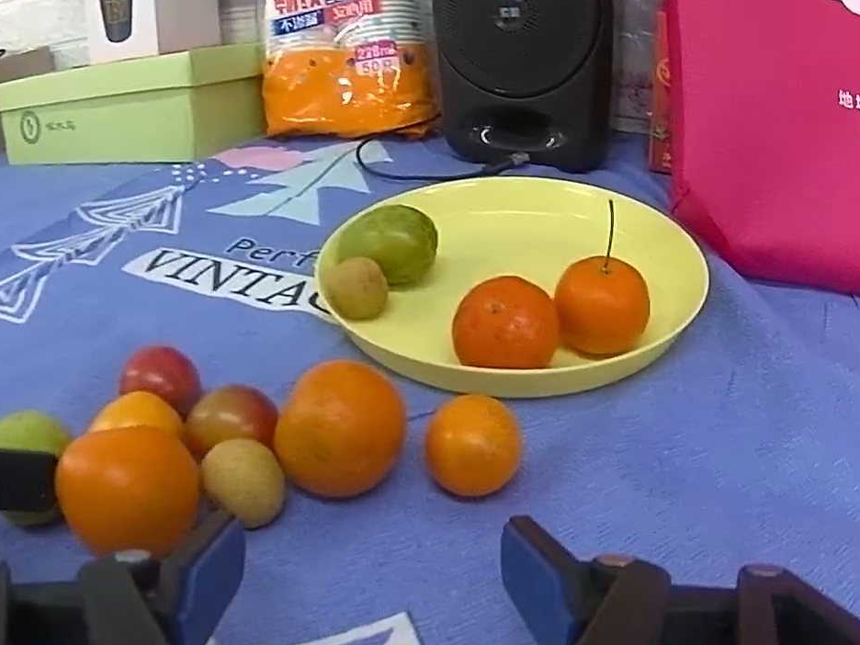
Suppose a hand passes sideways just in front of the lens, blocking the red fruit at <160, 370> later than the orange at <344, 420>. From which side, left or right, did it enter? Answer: right
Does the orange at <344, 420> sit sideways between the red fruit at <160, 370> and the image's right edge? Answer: yes
